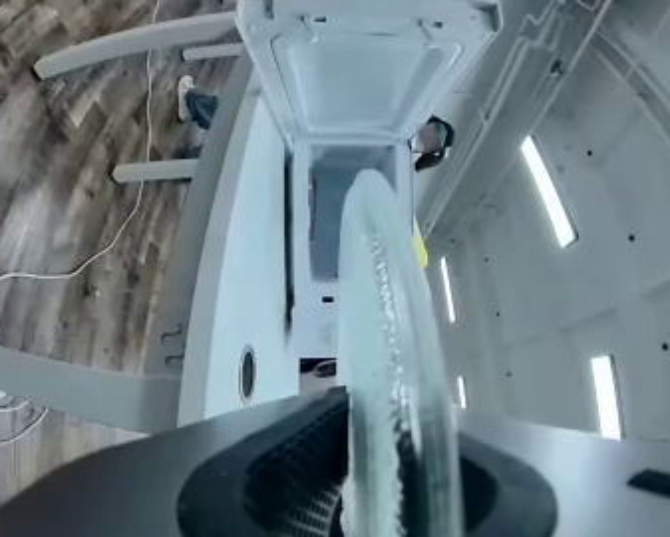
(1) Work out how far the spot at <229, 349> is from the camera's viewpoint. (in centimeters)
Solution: 27.5cm
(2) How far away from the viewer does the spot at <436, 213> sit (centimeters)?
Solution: 505.3cm
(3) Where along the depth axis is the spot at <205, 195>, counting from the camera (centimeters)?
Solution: 31.3cm
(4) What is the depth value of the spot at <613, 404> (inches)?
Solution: 64.6in
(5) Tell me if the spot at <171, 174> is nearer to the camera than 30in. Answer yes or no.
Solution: No
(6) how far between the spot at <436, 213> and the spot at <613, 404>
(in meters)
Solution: 3.982m
